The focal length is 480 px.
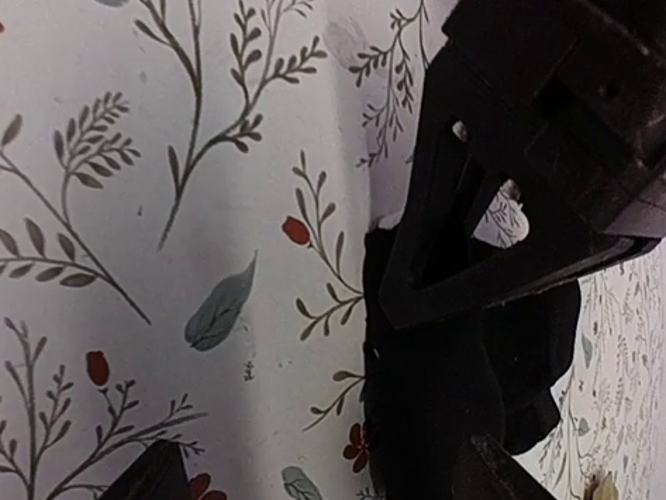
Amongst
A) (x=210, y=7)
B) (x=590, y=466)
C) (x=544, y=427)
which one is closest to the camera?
(x=210, y=7)

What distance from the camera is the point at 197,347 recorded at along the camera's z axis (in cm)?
12.0

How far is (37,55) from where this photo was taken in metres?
0.09

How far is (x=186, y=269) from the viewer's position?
120mm

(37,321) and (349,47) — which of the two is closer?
(37,321)

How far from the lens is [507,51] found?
0.07m

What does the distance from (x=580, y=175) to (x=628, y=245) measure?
0.04 m

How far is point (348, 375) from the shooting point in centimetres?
15.6

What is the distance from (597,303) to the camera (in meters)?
0.33

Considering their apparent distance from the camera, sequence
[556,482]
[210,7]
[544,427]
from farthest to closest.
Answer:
1. [556,482]
2. [544,427]
3. [210,7]

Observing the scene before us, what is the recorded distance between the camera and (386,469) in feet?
0.51

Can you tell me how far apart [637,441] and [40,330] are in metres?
0.59

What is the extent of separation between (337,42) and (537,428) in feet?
0.61

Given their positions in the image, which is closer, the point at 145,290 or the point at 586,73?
the point at 586,73

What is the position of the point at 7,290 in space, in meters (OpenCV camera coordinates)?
(-0.072, 0.010, 0.089)

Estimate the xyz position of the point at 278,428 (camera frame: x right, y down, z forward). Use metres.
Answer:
(-0.016, 0.053, 0.136)

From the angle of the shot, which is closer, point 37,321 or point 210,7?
point 37,321

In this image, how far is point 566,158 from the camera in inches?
2.86

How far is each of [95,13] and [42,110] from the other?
0.03 metres

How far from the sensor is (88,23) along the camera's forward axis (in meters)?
0.10

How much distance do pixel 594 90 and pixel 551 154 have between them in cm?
1.5

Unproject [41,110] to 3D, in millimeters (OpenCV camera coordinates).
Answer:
(-68, -32, 95)

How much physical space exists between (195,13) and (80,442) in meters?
0.12
